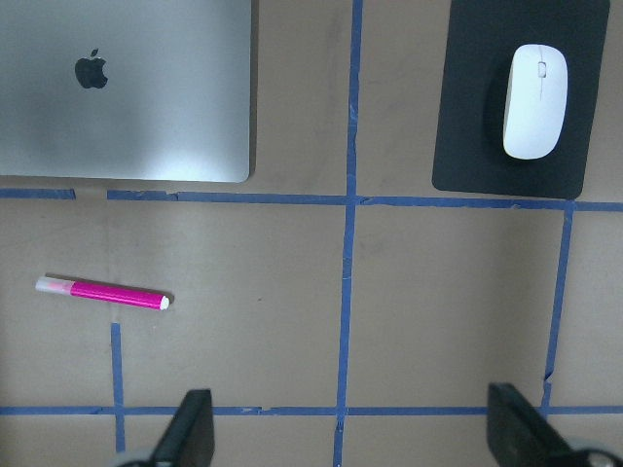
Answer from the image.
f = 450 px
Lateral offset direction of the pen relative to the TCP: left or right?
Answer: left
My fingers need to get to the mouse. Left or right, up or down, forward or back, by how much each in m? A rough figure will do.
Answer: 0.20 to the right; 0.16 up; 0.31 forward
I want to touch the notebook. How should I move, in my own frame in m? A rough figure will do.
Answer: 0.19 to the left; 0.16 up; 0.30 forward
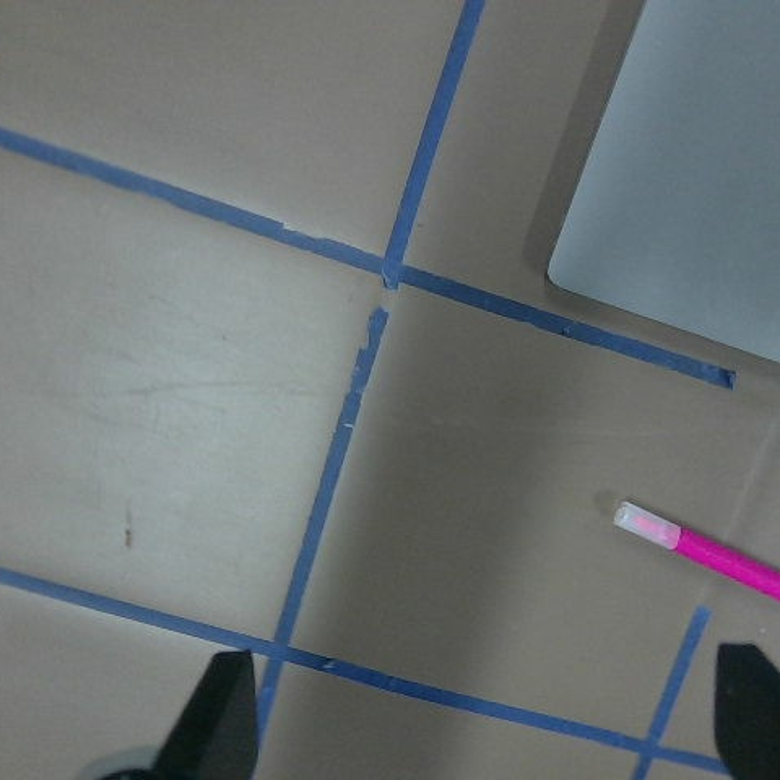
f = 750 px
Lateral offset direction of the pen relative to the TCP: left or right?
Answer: right
